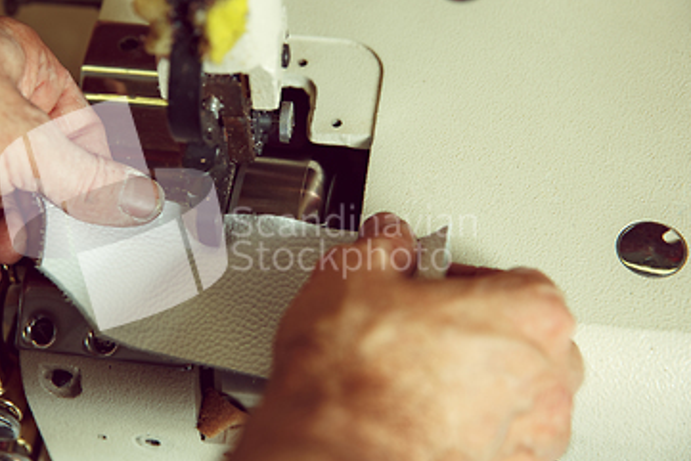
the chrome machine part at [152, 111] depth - 36.5 cm.
